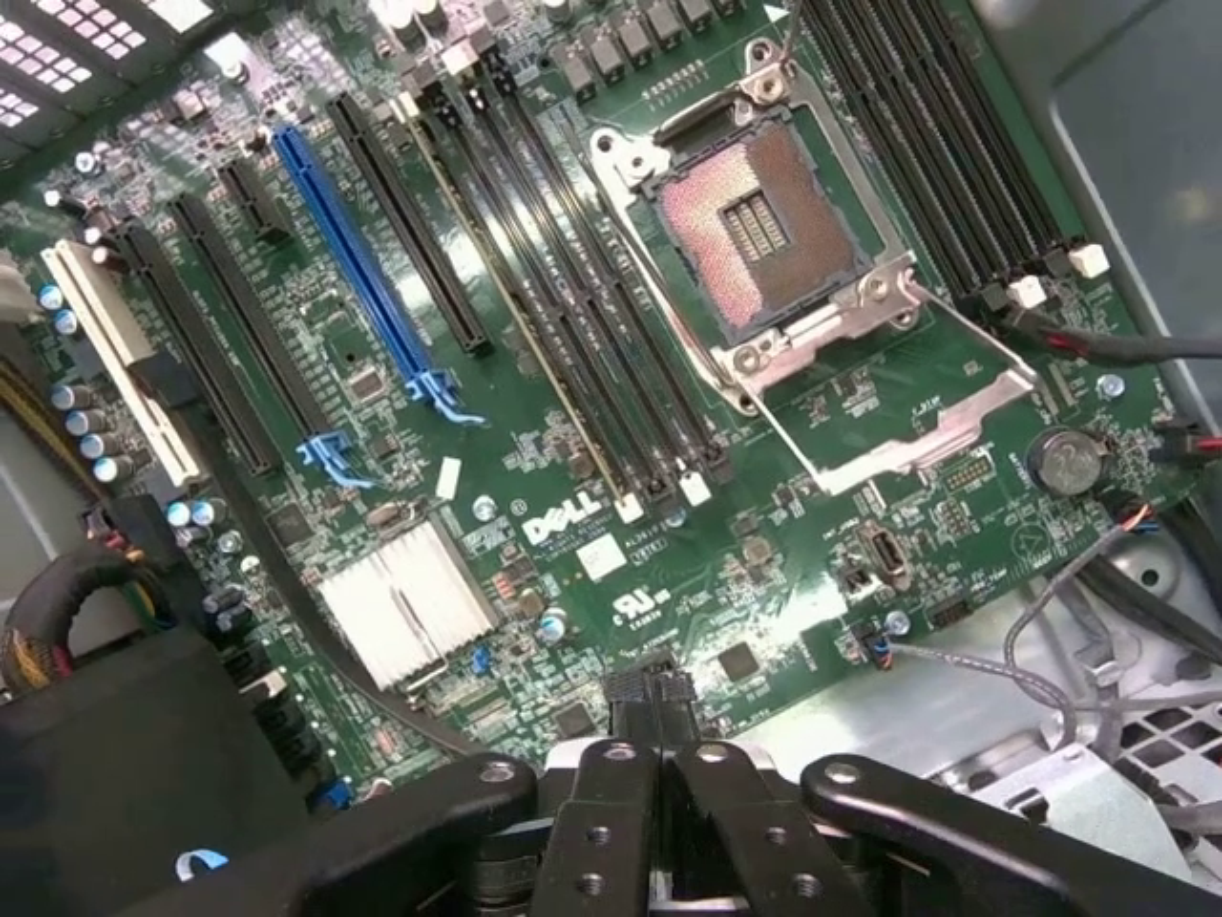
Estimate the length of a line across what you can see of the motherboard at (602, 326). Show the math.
Physical span ≈ 30.8 cm
Endpoints: (189, 554), (1017, 98)
Apparent span = sqrt((1017 - 189)^2 + (554 - 98)^2) = 945 px
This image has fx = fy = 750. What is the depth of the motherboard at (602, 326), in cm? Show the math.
Distance = focal length * physical span / apparent span = 750 * 30.8 / 945 = 24.4 cm
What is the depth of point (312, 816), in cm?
24.0
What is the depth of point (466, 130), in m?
0.238
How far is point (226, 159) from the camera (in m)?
0.245
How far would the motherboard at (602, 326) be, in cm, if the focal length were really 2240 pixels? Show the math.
Distance = focal length * physical span / apparent span = 2240 * 30.8 / 945 = 73.0 cm
